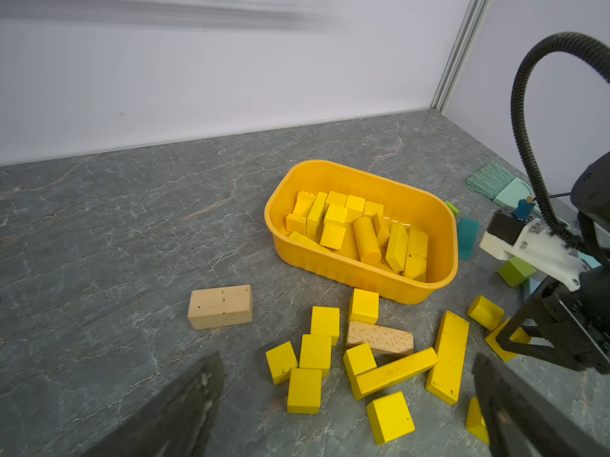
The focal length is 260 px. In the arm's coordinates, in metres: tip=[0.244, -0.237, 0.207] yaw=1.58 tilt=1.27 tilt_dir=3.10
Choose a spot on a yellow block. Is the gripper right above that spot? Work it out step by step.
Yellow block: at (445, 375)
Spot straight below the gripper: (305, 447)
Offset right in the picture ≈ 0.141 m
Offset up in the picture ≈ 0.057 m
Picture right, in the arm's axes = (cos(yaw), sin(yaw)) = (cos(1.58), sin(1.58)) = (-0.009, 1.000)
Picture up, in the arm's axes = (-sin(yaw), cos(yaw)) = (-1.000, -0.009)
Move = offset right × picture right + offset up × picture up = 0.141 × (-0.009, 1.000) + 0.057 × (-1.000, -0.009) = (-0.058, 0.140) m
Goal = tip + move = (0.244, -0.237) + (-0.058, 0.140) = (0.186, -0.097) m
Distance to move = √((-0.058)² + 0.140²) = 0.152 m
Lined up (within 0.02 m)? 0.152 ≥ 0.02, so no
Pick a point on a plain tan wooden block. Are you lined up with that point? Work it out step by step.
Plain tan wooden block: at (219, 307)
Spot straight below the gripper: (305, 447)
Offset right in the picture ≈ -0.101 m
Offset up in the picture ≈ 0.103 m
Picture right, in the arm's axes = (cos(yaw), sin(yaw)) = (cos(1.58), sin(1.58)) = (-0.009, 1.000)
Picture up, in the arm's axes = (-sin(yaw), cos(yaw)) = (-1.000, -0.009)
Move = offset right × picture right + offset up × picture up = -0.101 × (-0.009, 1.000) + 0.103 × (-1.000, -0.009) = (-0.102, -0.102) m
Goal = tip + move = (0.244, -0.237) + (-0.102, -0.102) = (0.142, -0.339) m
Distance to move = √((-0.102)² + (-0.102)²) = 0.144 m
Lined up (within 0.02 m)? 0.144 ≥ 0.02, so no
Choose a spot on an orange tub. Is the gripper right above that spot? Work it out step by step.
Orange tub: at (412, 206)
Spot straight below the gripper: (305, 447)
Offset right in the picture ≈ 0.139 m
Offset up in the picture ≈ 0.274 m
Picture right, in the arm's axes = (cos(yaw), sin(yaw)) = (cos(1.58), sin(1.58)) = (-0.009, 1.000)
Picture up, in the arm's axes = (-sin(yaw), cos(yaw)) = (-1.000, -0.009)
Move = offset right × picture right + offset up × picture up = 0.139 × (-0.009, 1.000) + 0.274 × (-1.000, -0.009) = (-0.275, 0.137) m
Goal = tip + move = (0.244, -0.237) + (-0.275, 0.137) = (-0.031, -0.100) m
Distance to move = √((-0.275)² + 0.137²) = 0.307 m
Lined up (within 0.02 m)? 0.307 ≥ 0.02, so no
